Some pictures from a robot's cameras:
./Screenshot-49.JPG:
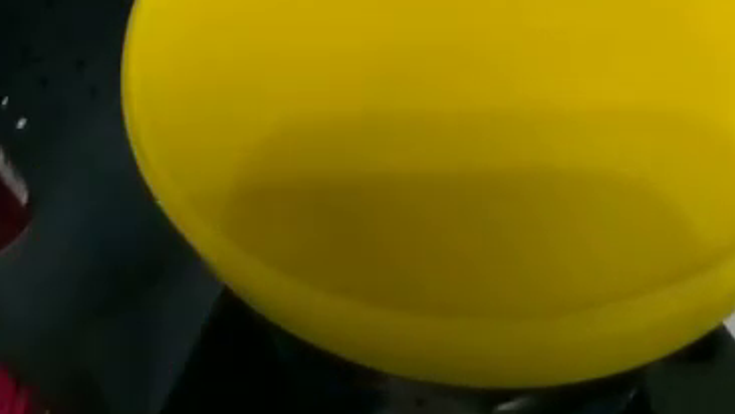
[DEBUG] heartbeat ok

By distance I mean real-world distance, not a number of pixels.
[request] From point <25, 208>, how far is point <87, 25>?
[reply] Best guess: 4.7 inches.
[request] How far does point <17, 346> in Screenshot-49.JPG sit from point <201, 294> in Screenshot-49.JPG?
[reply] I get 3.7 inches.
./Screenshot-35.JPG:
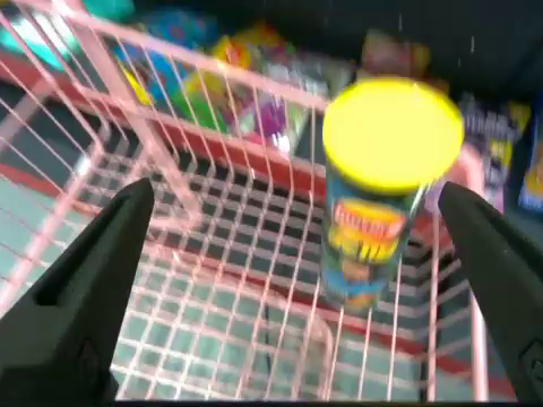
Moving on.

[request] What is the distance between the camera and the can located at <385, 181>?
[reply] Depth: 7.2 inches.
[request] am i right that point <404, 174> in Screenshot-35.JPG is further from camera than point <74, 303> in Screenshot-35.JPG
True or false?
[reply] true
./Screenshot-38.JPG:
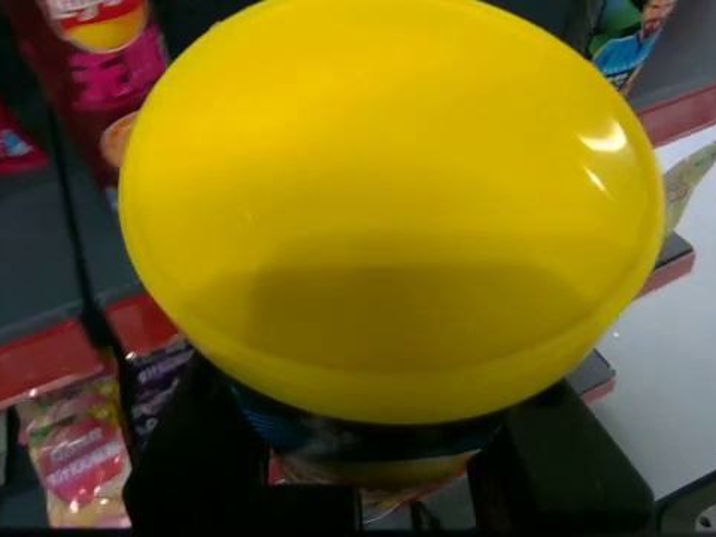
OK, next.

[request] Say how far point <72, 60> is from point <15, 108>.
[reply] My estimate is 11.1 inches.
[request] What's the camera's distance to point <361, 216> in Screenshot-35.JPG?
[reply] Point <361, 216> in Screenshot-35.JPG sits about 8.4 inches away.
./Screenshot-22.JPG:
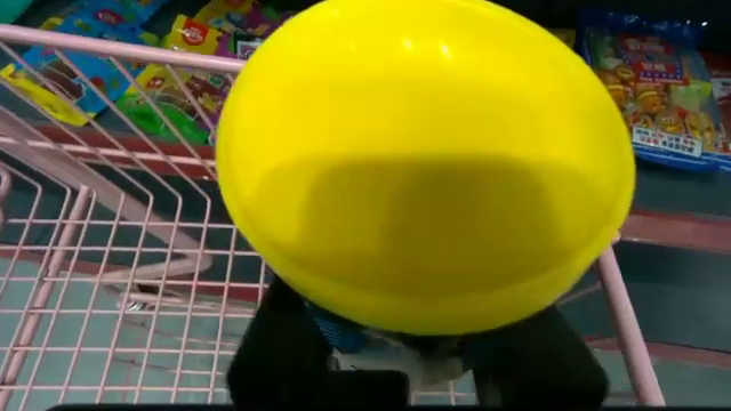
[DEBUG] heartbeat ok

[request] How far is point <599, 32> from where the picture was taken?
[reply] 18.5 inches, roughly.
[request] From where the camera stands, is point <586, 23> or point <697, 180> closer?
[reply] point <697, 180>
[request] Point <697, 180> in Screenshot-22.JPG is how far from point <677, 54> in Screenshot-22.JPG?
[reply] Around 7.1 inches, point to point.
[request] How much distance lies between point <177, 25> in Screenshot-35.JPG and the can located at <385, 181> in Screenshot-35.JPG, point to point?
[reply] Close to 25.5 inches.
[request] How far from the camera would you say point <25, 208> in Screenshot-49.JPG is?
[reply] I'd estimate 15.1 inches.
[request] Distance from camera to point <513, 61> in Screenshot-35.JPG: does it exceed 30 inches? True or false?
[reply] false
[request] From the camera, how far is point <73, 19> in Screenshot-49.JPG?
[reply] Close to 15.7 inches.
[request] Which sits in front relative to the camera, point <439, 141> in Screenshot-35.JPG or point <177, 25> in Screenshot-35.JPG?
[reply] Point <439, 141> in Screenshot-35.JPG, by the look of it.
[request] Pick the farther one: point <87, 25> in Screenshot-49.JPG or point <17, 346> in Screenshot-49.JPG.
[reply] Point <87, 25> in Screenshot-49.JPG sits farther back.
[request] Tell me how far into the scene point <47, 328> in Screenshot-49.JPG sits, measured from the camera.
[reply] About 13.5 inches from the camera.
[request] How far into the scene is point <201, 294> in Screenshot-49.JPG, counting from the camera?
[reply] Looks like 13.7 inches.
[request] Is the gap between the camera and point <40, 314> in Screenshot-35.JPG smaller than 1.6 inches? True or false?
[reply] false
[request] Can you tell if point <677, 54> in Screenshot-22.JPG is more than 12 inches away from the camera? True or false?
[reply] true
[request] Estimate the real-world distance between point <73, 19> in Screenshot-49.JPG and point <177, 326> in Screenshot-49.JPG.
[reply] Estimated: 8.1 inches.
